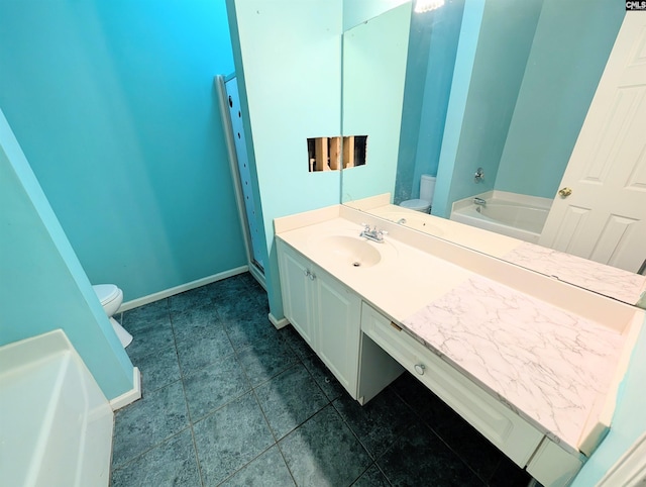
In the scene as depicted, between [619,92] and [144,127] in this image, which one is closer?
[619,92]

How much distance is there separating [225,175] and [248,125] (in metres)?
1.01

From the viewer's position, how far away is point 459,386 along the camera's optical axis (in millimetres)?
701

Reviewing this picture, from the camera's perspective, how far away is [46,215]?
98cm

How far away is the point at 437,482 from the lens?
1.01 m

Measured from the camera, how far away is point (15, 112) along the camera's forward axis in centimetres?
139

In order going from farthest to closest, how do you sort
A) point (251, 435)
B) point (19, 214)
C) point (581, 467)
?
point (251, 435)
point (19, 214)
point (581, 467)

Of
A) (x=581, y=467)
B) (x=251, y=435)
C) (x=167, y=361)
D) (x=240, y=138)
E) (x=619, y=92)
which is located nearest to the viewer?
(x=581, y=467)

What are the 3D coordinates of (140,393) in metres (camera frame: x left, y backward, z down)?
(1.03, -1.38, 0.85)

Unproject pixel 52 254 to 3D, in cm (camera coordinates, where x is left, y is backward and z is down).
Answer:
(107, -97, 4)

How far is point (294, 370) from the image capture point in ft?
4.91

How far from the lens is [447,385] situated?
74 centimetres

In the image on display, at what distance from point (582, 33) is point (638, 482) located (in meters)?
1.03

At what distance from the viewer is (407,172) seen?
134 centimetres

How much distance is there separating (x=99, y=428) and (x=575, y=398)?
176cm

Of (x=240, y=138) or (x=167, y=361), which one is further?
(x=240, y=138)

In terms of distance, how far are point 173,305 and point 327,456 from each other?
5.52 feet

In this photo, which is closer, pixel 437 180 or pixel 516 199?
pixel 516 199

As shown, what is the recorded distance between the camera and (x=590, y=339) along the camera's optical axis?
0.71 m

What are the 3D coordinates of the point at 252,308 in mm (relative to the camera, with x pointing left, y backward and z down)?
(580, -2023, 539)

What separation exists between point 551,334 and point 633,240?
0.36 m

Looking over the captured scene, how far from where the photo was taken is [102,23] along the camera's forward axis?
1.46 metres

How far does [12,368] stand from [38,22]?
69.5 inches
